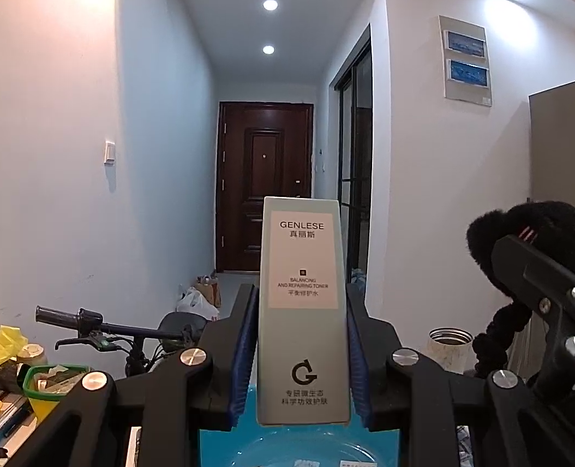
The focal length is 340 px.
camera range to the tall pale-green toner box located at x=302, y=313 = 0.1 m
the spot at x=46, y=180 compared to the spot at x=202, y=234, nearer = the spot at x=46, y=180
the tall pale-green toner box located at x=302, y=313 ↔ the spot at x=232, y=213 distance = 4.1 m
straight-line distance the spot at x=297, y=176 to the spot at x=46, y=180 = 3.5 m
